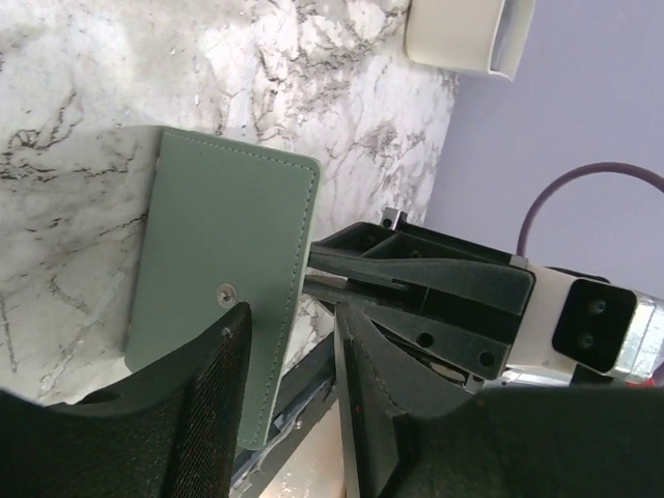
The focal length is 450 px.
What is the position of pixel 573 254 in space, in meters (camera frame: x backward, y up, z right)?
(-0.760, -0.010, 0.400)

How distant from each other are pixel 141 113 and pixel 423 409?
152 millimetres

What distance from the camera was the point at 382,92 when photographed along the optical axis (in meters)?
0.41

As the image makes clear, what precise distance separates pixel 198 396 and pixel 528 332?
0.657 feet

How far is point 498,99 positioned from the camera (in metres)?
0.75

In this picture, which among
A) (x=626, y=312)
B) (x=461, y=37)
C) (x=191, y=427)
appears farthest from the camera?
(x=461, y=37)

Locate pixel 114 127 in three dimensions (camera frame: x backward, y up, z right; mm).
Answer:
(-157, 44, -78)

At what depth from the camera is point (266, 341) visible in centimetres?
15.6

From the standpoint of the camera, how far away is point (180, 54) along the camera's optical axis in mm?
176

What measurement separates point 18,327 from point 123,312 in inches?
1.83

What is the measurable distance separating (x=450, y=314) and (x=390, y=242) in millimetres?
51

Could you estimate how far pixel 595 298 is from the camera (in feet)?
0.73

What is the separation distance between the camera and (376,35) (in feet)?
1.16

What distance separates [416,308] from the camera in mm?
242

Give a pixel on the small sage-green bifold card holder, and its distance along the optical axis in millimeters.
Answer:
[224,239], 155 millimeters

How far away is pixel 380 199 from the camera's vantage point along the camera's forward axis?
0.50 m

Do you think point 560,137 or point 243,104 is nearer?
point 243,104

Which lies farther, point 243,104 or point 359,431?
point 243,104
